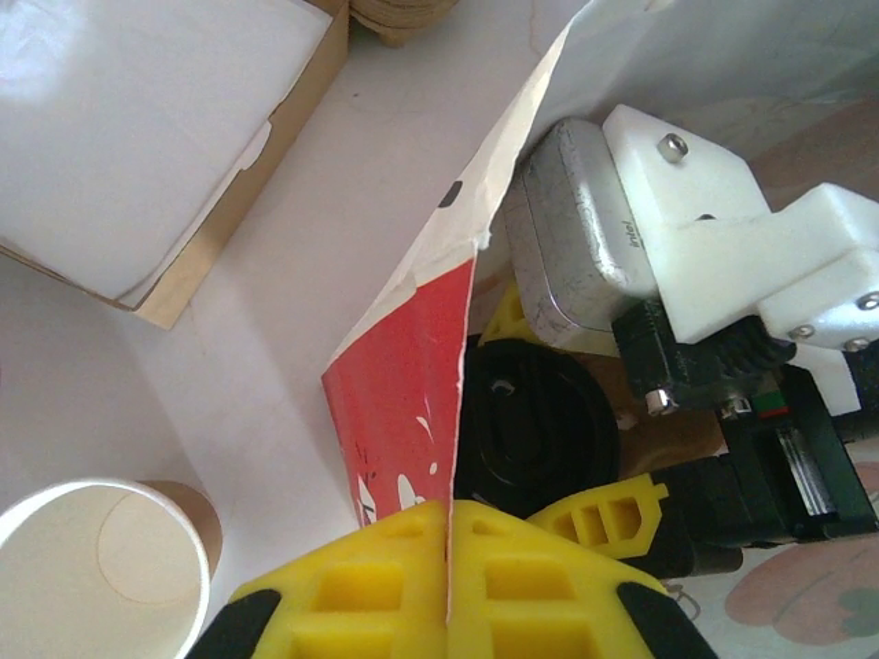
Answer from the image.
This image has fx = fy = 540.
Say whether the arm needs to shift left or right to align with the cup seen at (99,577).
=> left
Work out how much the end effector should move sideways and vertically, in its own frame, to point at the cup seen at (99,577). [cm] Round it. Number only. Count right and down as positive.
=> [-18, 16]
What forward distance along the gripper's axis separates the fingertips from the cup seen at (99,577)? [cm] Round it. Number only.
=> 12
